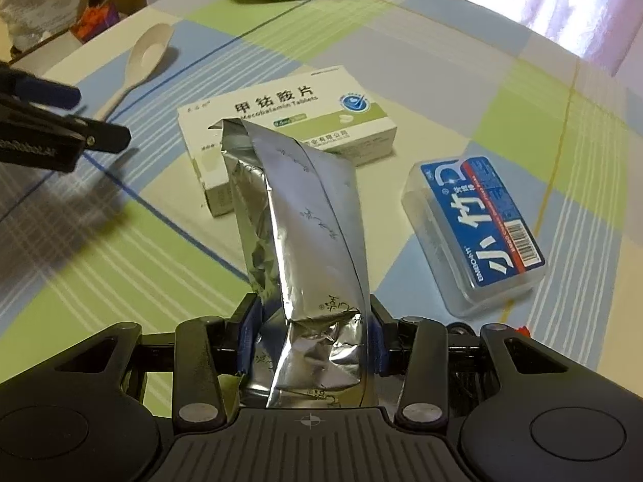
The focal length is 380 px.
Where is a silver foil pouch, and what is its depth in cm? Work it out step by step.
Position in the image: (295, 197)
Endpoints: (247, 266), (366, 257)
Size in the image = √((366 - 247)² + (266 - 257)²) = 119 px
Actual size ≈ 4.0 cm
Depth = focal length · actual size / size in the image = 380 · 4.0 / 119 = 12.8 cm
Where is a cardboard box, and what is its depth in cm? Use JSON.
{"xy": [323, 107], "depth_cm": 23.1}
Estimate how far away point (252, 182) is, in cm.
13.1
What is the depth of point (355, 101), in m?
0.237
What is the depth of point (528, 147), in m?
0.264
